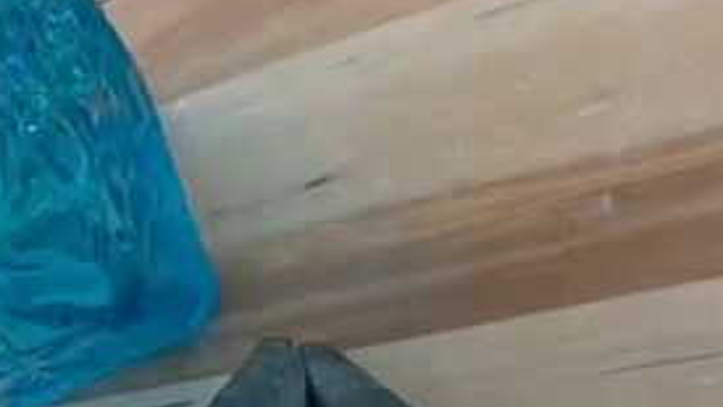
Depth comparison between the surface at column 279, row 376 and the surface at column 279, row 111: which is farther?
surface at column 279, row 111
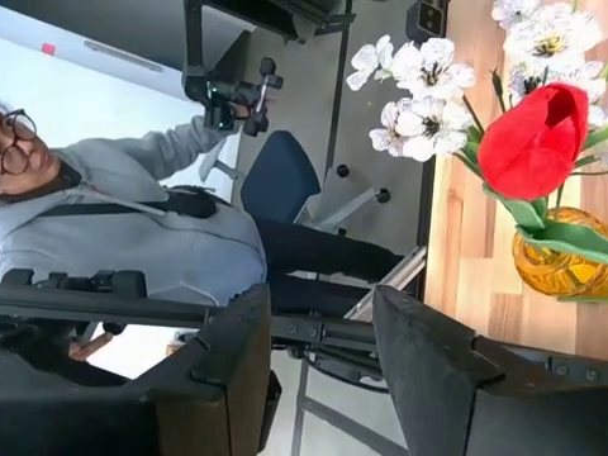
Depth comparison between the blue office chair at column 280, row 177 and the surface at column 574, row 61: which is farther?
blue office chair at column 280, row 177
